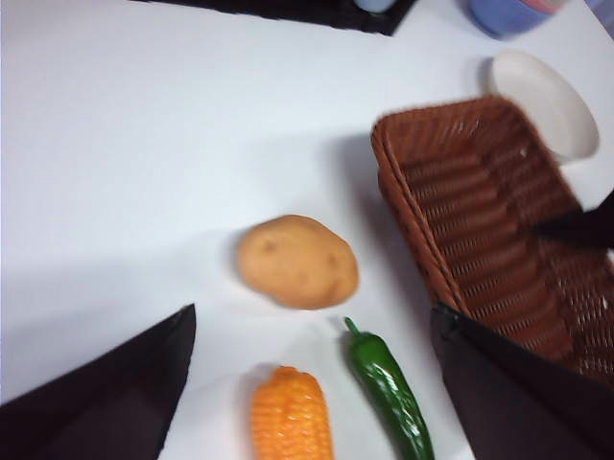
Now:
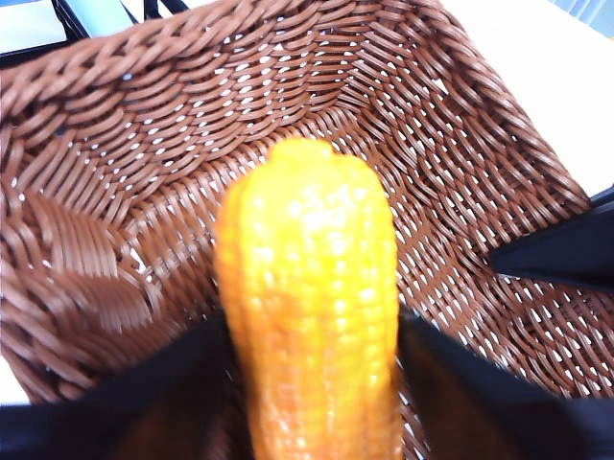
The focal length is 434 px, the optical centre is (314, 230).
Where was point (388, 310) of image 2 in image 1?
moved
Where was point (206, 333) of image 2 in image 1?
on the gripper
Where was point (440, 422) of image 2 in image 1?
on the gripper
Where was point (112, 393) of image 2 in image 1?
on the gripper
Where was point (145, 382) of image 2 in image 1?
on the gripper
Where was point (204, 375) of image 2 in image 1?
on the gripper
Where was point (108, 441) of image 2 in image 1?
on the gripper
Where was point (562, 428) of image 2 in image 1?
on the gripper
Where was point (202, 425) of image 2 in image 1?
on the gripper
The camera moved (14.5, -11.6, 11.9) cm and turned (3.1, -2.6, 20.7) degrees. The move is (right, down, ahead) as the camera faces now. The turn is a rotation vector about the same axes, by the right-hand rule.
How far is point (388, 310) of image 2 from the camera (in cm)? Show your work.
Match in image 1: it moved, so can't triangulate
Estimated depth ≈ 11.4 cm
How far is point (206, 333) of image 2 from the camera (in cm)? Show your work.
Match in image 1: it moves with the camera, so can't triangulate
Estimated depth ≈ 10.9 cm
